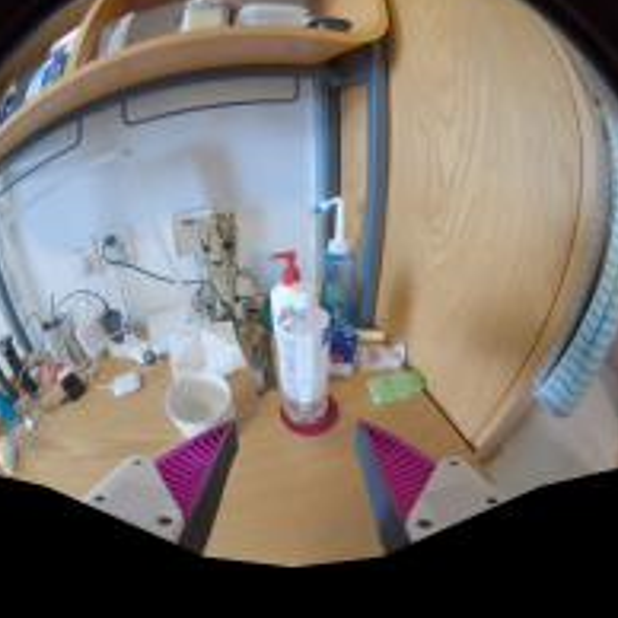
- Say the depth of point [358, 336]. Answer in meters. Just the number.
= 0.503
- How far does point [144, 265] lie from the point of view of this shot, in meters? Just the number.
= 0.518
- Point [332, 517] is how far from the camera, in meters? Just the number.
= 0.258
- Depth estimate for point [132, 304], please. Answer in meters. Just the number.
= 0.547
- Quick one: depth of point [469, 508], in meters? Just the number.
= 0.058
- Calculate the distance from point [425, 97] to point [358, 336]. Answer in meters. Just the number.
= 0.415
